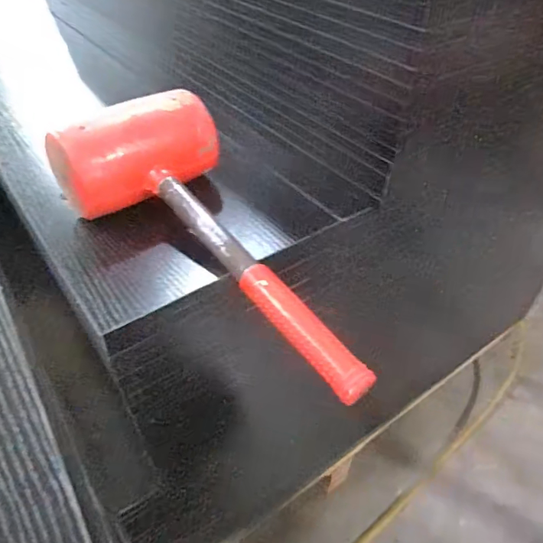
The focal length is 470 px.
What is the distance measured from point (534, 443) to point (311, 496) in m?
0.482

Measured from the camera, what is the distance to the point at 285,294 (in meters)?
0.322

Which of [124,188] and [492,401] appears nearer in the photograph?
[124,188]

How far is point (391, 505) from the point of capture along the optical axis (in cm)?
86.8

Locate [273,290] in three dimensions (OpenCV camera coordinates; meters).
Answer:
(0.001, 0.013, 0.322)

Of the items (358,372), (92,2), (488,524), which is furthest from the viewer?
(92,2)

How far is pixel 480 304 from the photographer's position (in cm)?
91.9

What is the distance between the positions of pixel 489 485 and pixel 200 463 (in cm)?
62.4

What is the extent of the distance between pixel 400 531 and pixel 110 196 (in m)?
0.805

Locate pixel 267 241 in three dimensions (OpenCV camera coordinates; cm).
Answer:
(-0.8, -6.0, 94.1)

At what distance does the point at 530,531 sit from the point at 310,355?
30.89 inches

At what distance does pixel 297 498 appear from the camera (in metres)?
0.772

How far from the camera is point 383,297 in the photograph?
913 millimetres

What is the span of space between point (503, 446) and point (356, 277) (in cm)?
44.9

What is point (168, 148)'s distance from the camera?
1.294ft

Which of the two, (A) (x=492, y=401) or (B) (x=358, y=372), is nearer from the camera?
(B) (x=358, y=372)

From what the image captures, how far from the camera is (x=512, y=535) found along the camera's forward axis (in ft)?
2.683

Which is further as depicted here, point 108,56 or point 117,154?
point 108,56

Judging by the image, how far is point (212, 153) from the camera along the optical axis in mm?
411

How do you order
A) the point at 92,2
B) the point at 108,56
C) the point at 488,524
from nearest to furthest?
the point at 108,56 → the point at 488,524 → the point at 92,2

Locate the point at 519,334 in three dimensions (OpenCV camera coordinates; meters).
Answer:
(0.535, 0.136, 1.000)

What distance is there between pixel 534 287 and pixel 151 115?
2.828 ft

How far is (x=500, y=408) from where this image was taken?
97.1 cm
